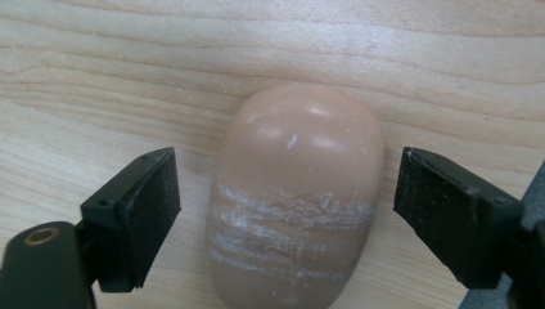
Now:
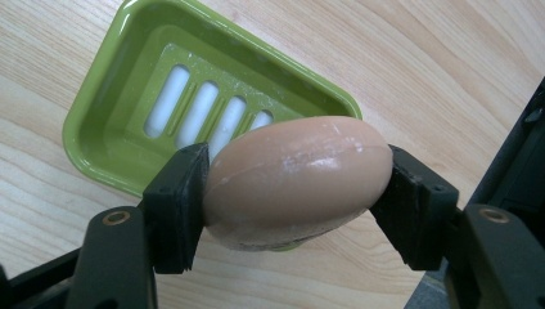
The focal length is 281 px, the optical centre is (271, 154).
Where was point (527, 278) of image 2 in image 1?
on the gripper
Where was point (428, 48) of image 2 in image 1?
out of view
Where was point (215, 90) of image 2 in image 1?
out of view
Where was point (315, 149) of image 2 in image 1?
moved
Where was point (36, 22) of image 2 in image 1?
out of view
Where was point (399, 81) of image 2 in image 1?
out of view
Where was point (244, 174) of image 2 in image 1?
moved
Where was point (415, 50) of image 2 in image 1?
out of view
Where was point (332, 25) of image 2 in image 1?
out of view
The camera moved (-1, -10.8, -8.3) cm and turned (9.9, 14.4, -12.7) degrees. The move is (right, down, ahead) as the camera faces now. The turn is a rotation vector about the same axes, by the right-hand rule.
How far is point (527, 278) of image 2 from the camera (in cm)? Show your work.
In image 1: it moves with the camera, so can't triangulate
Estimated depth ≈ 5.0 cm
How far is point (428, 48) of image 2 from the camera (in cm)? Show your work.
In image 1: out of view, so can't triangulate
Estimated depth ≈ 18.9 cm
